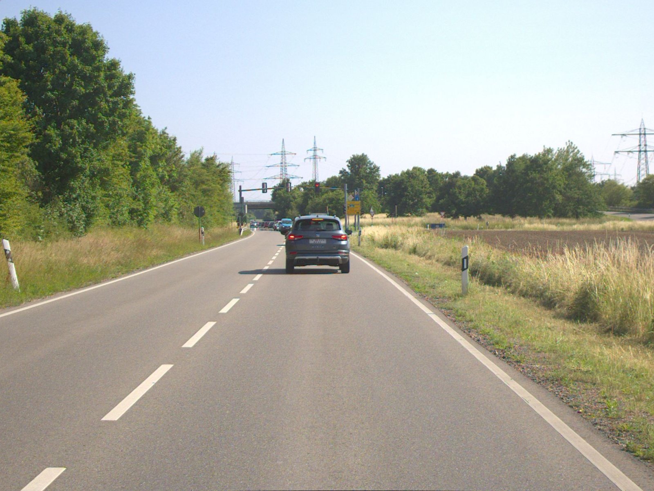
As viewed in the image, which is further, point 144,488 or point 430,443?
point 430,443

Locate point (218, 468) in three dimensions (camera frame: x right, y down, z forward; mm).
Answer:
(-654, 1338, 8487)

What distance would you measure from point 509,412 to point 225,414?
2.23 meters

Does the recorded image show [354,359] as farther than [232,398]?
Yes

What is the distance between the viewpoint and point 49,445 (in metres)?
9.28

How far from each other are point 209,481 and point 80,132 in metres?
44.4

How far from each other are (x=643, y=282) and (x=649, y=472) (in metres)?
12.5

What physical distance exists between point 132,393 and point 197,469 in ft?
11.9

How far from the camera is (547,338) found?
1795 cm

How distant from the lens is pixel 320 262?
37857 mm

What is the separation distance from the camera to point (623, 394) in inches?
484

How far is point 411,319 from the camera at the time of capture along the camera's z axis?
2082 cm

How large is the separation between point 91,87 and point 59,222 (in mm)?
7157

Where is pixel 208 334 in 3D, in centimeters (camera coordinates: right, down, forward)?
(-151, 114, 1795)

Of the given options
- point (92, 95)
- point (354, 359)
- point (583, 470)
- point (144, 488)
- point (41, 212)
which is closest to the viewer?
point (144, 488)

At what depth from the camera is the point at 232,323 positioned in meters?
19.7

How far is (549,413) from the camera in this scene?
1098 cm

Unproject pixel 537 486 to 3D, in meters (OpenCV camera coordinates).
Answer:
(1.20, 1.36, 7.97)

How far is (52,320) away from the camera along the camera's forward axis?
20140 millimetres

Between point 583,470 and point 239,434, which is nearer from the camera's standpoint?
point 583,470

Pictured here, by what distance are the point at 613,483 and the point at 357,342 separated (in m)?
8.98

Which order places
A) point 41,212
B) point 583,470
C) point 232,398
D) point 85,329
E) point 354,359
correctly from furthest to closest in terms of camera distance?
point 41,212 > point 85,329 > point 354,359 > point 232,398 > point 583,470

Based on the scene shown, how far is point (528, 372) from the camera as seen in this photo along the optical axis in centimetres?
1400
